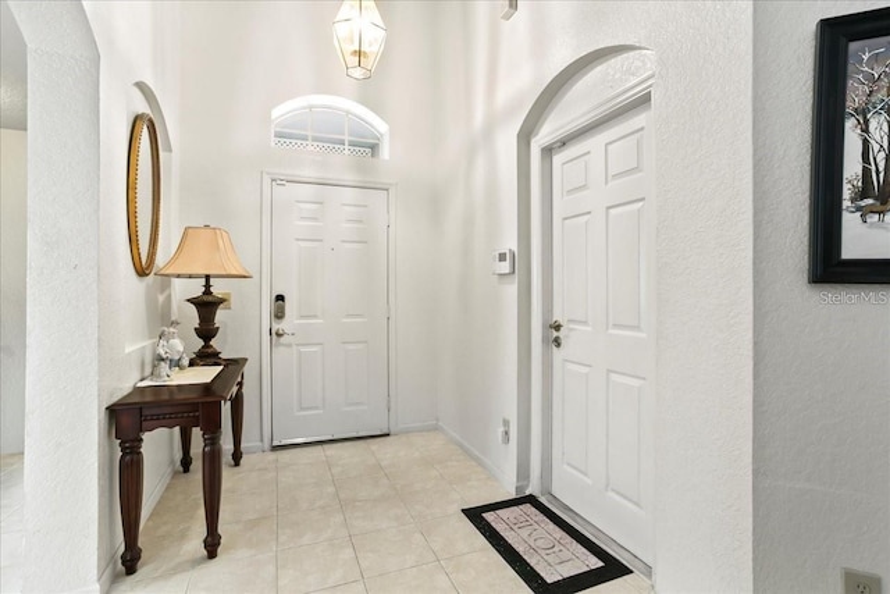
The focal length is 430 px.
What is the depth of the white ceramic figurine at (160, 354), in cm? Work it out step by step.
Opposite edges: (161, 329), (161, 381)
True size ≈ 26.6 cm
Size in pixels = 381 - 329 = 52 px
Distance = focal length × true size / size in pixels = 430 × 26.6 / 52 = 220.0 cm
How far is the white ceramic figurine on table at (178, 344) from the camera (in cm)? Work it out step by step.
Opposite edges: (173, 318), (181, 369)
True size ≈ 27.8 cm
Size in pixels = √((181 - 173)² + (369 - 318)²) = 52 px
Distance = focal length × true size / size in pixels = 430 × 27.8 / 52 = 229.9 cm
